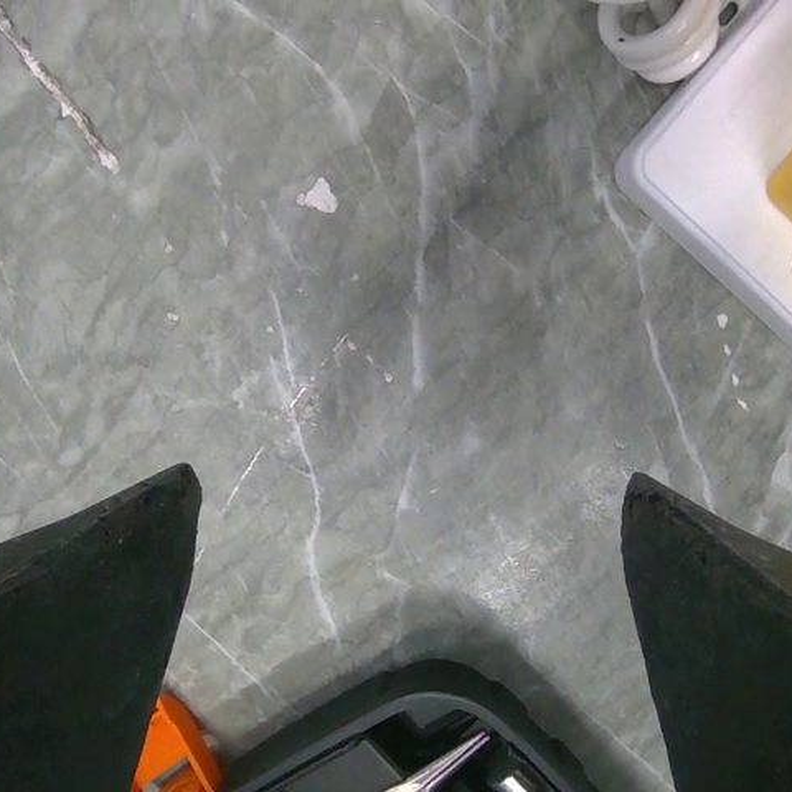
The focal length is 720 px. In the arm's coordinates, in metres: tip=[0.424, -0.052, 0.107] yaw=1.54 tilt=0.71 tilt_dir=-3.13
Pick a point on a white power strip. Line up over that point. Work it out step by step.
White power strip: pixel (695, 165)
Where the gripper would land: (432, 402)
Error right in the image ≈ 0.073 m
Error up in the image ≈ 0.072 m
Image right, in the arm's axes = (cos(yaw), sin(yaw)) = (cos(1.54), sin(1.54)) = (0.031, 1.000)
Image up, in the arm's axes = (-sin(yaw), cos(yaw)) = (-1.000, 0.031)
Move = error right × image right + error up × image up = 0.073 × (0.031, 1.000) + 0.072 × (-1.000, 0.031) = (-0.070, 0.075) m
New position = tip + move = (0.424, -0.052) + (-0.070, 0.075) = (0.354, 0.023) m
Distance to move = √((-0.070)² + 0.075²) = 0.103 m
Lined up already (within 0.02 m)? 0.103 ≥ 0.02, so no
